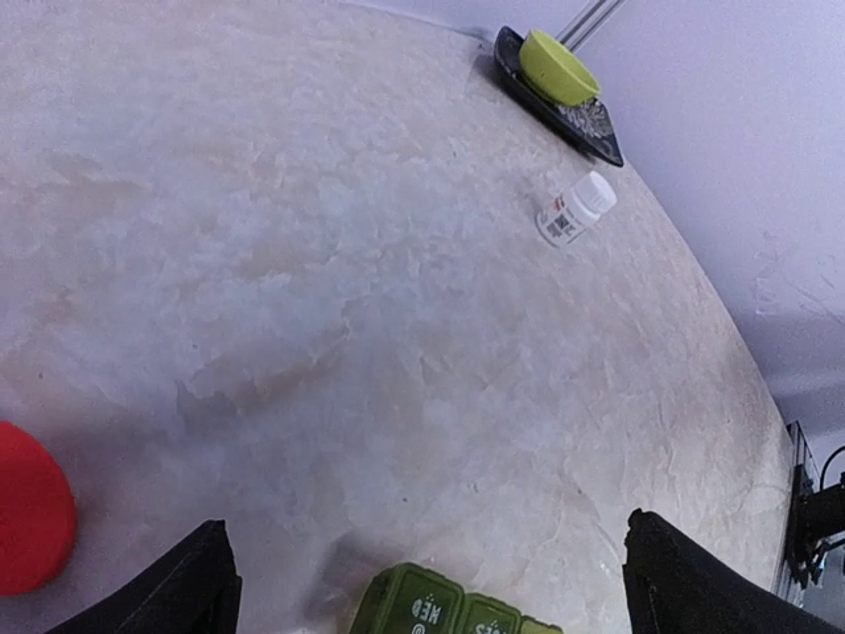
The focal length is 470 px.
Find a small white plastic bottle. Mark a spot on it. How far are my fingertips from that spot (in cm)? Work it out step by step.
Where the fingertips would meet: pixel (430, 548), depth ≈ 9.4 cm
Small white plastic bottle: pixel (576, 210), depth ≈ 31.9 cm
Ahead = object depth - fingertip depth = 31.9 - 9.4 = 22.5 cm
Right of the fingertips ≈ 10.8 cm
Down from the fingertips ≈ -12.7 cm
Total distance = √(ahead² + right² + down²) = √(22.5² + 10.8² + (-12.7)²) = 28.0 cm
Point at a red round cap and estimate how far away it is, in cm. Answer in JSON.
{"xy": [36, 498], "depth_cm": 9.1}
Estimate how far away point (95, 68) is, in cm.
18.7
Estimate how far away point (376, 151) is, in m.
0.281
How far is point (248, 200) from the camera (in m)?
0.207
